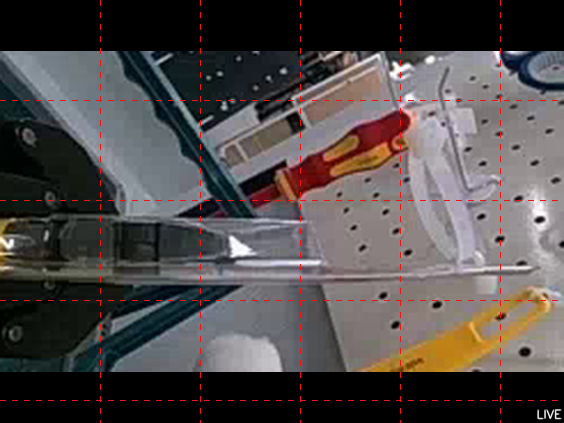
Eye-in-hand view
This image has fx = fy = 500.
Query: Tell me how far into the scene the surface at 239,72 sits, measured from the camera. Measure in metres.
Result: 4.53 metres.
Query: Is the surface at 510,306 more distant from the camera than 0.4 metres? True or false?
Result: False.
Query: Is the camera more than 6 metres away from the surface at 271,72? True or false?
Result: False.
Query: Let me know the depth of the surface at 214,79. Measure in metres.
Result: 4.53 metres.
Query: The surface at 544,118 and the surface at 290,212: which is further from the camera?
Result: The surface at 290,212.
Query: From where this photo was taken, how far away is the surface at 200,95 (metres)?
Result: 4.57 metres.
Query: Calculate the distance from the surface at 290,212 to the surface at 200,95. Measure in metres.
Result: 4.23 metres.
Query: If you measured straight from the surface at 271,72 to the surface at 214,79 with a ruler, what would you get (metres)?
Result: 0.50 metres.
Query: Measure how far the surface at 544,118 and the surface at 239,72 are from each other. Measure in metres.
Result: 4.33 metres.
